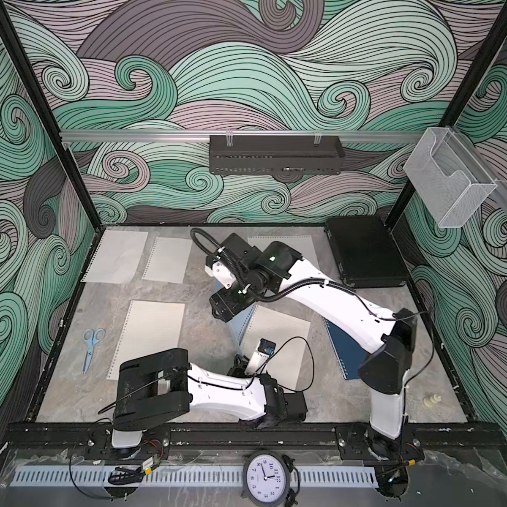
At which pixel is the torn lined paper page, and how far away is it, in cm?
(117, 257), 112.8 cm
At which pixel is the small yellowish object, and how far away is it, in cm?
(429, 402), 78.9 cm
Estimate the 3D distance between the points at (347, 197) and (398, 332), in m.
0.765
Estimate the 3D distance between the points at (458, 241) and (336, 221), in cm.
43.0
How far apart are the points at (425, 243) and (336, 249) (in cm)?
29.8
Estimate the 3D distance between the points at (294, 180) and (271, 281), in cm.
69.0
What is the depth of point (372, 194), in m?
1.175
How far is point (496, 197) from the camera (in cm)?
74.7
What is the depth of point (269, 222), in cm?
127.9
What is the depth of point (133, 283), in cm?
105.5
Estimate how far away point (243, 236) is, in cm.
120.5
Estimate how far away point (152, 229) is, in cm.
122.8
